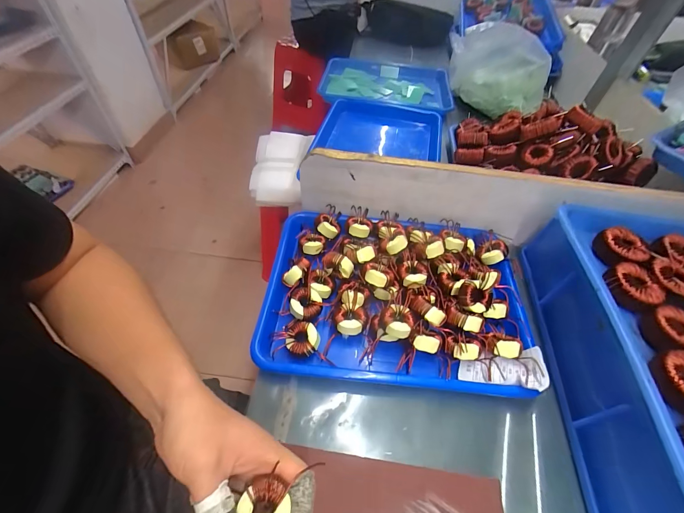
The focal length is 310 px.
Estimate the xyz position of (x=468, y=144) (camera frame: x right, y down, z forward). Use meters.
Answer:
(0.224, -0.199, 0.554)

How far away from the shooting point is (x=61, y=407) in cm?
31.3

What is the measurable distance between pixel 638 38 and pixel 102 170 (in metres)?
2.018

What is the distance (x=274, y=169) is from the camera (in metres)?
0.956

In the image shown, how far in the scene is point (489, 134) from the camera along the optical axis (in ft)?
1.752

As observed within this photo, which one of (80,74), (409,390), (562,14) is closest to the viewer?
(409,390)

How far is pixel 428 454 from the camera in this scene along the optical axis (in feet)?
1.061

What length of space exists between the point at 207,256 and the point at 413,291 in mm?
1191

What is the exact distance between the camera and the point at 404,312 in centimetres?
37.0

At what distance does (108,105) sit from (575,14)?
1823mm

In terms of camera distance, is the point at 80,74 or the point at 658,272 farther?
the point at 80,74

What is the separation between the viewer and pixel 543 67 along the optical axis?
25.54 inches

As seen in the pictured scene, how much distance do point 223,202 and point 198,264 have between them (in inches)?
23.14

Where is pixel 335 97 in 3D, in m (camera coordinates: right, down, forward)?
(-0.016, -0.379, 0.744)

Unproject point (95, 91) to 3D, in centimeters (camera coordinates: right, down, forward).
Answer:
(-109.6, -73.5, 139.2)

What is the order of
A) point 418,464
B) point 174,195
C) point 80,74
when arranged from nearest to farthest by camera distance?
point 418,464 → point 80,74 → point 174,195

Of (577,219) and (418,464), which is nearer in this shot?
(418,464)

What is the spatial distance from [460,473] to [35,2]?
70.92 inches

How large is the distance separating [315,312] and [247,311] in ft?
3.621

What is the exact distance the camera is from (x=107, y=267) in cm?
32.5

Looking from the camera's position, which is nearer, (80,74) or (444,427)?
(444,427)

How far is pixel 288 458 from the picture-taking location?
25.4 centimetres

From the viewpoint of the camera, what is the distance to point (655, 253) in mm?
339
